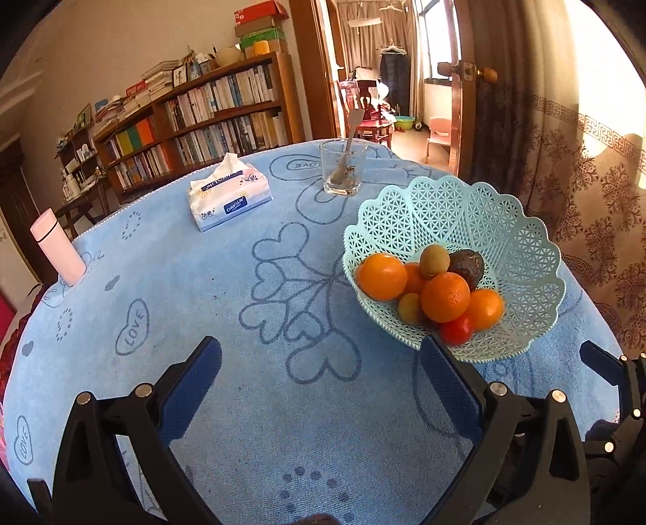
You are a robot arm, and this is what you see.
far object the surface at [365, 106] vs the surface at [273, 152]: the surface at [365, 106]
camera-to-surface at [151, 330] distance: 0.23 meters
depth reading for the surface at [230, 205]: 0.35 meters
Euclidean distance the surface at [410, 132] to the surface at [365, 106]: 1.29 meters
